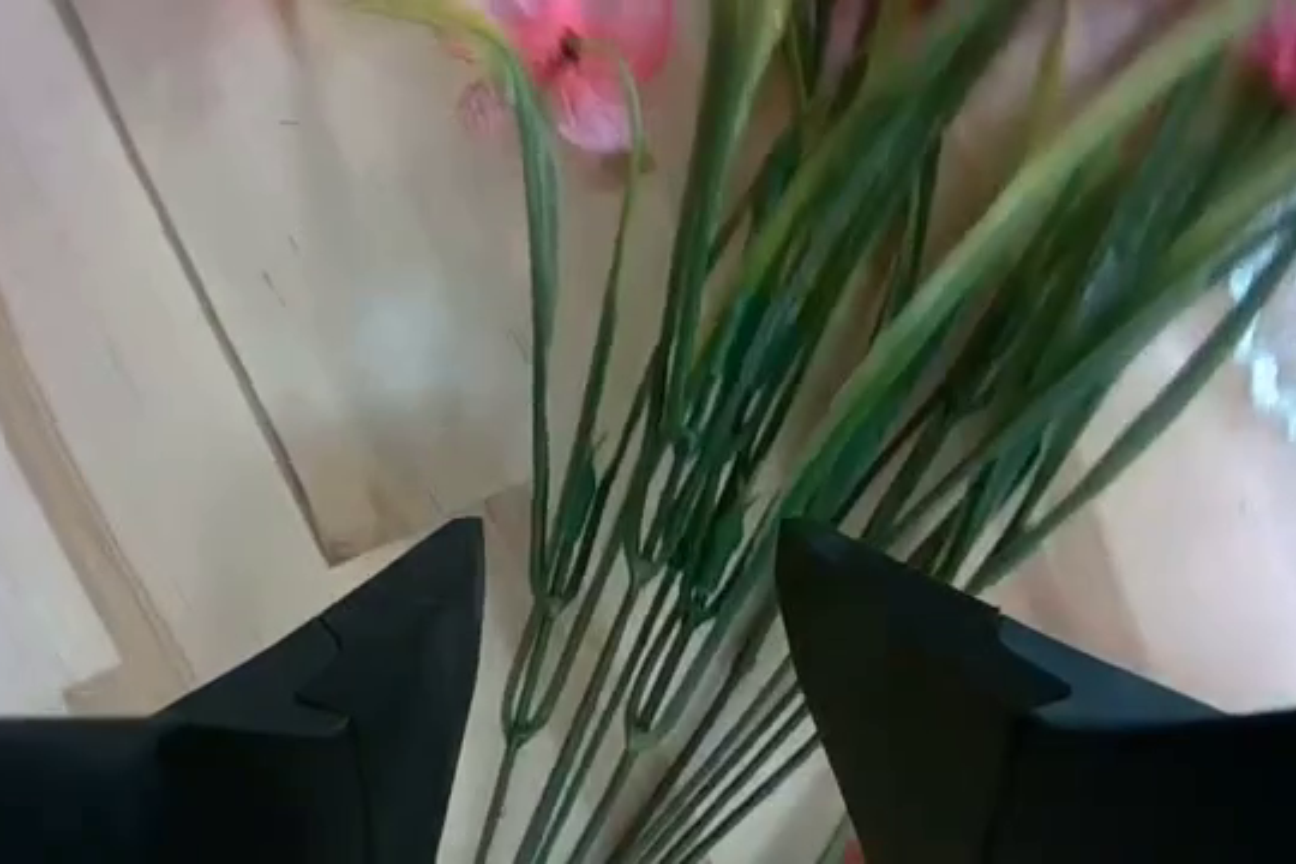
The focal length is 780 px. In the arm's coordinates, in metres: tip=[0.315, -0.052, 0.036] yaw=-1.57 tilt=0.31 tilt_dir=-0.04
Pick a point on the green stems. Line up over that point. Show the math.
Green stems: pixel (690, 469)
Where the gripper would land: (628, 509)
Gap right in the picture ≈ 0.012 m
Gap up in the picture ≈ 0.009 m
Picture right, in the arm's axes = (cos(yaw), sin(yaw)) = (cos(-1.57), sin(-1.57)) = (0.001, -1.000)
Picture up, in the arm's axes = (-sin(yaw), cos(yaw)) = (1.000, 0.001)
Move = gap right × picture right + gap up × picture up = 0.012 × (0.001, -1.000) + 0.009 × (1.000, 0.001) = (0.009, -0.012) m
Target = tip + move = (0.315, -0.052) + (0.009, -0.012) = (0.324, -0.064) m
Length of the move = √(0.009² + (-0.012)²) = 0.015 m
Already lined up (within 0.02 m)? 0.015 < 0.02, so yes
